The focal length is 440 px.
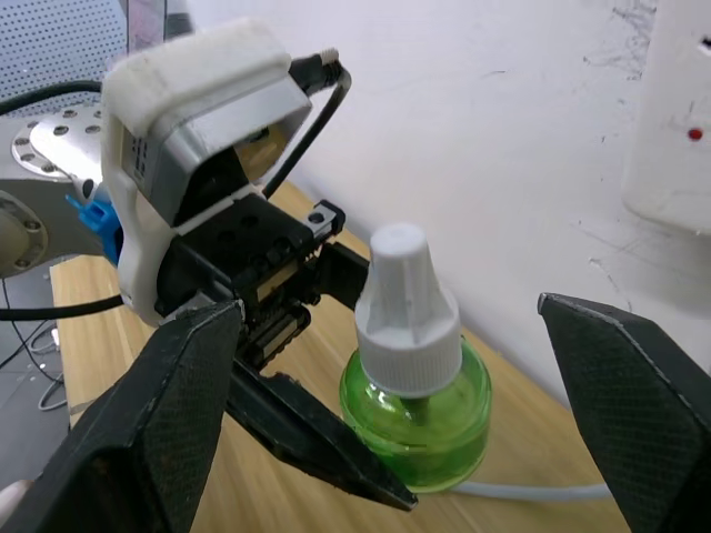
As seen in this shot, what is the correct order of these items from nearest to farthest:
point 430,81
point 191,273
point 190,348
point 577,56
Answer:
point 190,348, point 191,273, point 577,56, point 430,81

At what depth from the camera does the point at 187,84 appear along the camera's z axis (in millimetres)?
98

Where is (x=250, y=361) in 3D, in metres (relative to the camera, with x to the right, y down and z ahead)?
(-0.038, 0.033, 0.156)

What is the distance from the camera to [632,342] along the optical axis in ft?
0.234

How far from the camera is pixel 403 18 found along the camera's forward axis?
0.361m

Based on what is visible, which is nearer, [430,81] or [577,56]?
[577,56]

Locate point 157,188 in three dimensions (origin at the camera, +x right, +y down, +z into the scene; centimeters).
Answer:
(-5.4, -2.2, 11.6)

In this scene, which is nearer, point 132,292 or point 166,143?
point 166,143

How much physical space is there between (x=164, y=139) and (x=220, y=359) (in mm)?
52

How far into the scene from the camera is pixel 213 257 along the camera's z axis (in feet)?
0.476

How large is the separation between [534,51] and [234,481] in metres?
0.358

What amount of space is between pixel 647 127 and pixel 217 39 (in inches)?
7.77

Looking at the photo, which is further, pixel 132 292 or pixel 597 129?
pixel 597 129

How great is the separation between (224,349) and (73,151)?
0.492 feet

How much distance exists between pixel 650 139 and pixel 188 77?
0.208 m

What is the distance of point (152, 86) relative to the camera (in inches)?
3.76

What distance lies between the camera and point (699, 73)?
0.175 metres

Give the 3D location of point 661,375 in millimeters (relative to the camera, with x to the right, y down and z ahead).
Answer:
(47, 16, 65)

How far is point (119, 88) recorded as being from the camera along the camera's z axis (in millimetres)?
95

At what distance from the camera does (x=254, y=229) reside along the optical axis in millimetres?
156

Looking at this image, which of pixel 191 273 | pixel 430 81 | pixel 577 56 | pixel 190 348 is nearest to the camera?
pixel 190 348

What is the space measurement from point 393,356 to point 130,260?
0.100 metres

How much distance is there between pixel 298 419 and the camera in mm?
127
